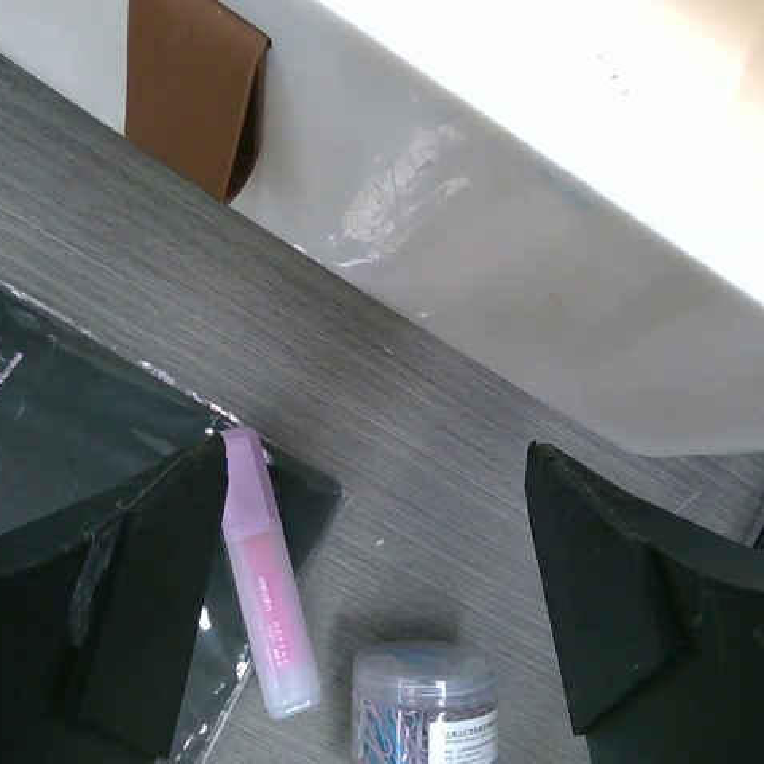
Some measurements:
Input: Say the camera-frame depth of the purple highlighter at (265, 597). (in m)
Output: 0.252m
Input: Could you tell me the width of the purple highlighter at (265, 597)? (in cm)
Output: 2.4cm
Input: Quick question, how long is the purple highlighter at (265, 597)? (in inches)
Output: 4.6in
